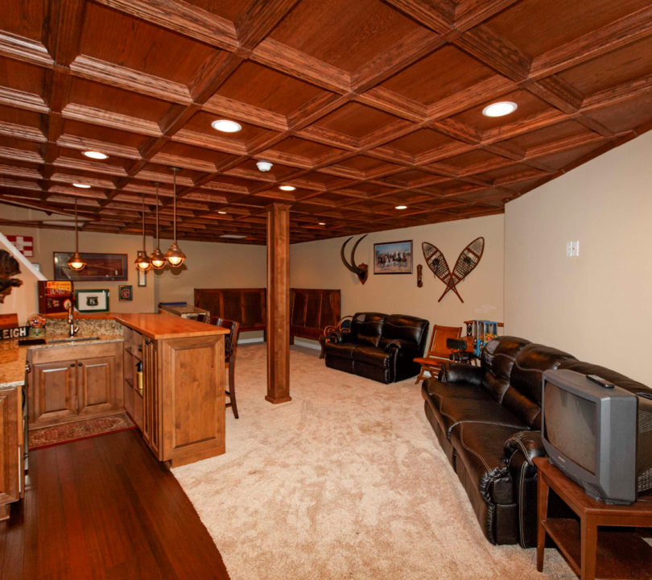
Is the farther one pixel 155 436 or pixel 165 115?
pixel 155 436

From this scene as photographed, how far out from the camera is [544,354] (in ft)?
9.84

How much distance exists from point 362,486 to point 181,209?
4196 mm

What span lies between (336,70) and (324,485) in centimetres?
279

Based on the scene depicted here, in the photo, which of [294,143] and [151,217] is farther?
[151,217]

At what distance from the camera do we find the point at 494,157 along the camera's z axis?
3.22 metres

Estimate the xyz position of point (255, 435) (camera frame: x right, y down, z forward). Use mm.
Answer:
(-716, 1476, 3682)

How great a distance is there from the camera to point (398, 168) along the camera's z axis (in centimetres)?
335

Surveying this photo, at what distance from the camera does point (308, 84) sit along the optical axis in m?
2.02

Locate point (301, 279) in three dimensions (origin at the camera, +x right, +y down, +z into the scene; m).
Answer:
(-0.64, -0.29, 9.51)

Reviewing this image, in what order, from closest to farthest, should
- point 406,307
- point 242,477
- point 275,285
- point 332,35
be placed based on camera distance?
1. point 332,35
2. point 242,477
3. point 275,285
4. point 406,307

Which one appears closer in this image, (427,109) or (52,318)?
(427,109)

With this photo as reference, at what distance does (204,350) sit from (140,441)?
125cm

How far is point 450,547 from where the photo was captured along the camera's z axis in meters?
2.13

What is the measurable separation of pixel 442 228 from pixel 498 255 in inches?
42.9

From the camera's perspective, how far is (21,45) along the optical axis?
5.42ft

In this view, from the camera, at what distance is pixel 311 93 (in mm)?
2154

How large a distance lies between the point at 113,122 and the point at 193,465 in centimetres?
270

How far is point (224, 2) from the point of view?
1468mm

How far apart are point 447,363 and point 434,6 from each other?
11.5 feet

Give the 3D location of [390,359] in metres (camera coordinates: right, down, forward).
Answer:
(1.01, 1.08, 5.63)

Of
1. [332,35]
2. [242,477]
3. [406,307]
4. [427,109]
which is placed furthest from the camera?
[406,307]

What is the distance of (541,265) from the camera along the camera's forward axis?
3.76 m
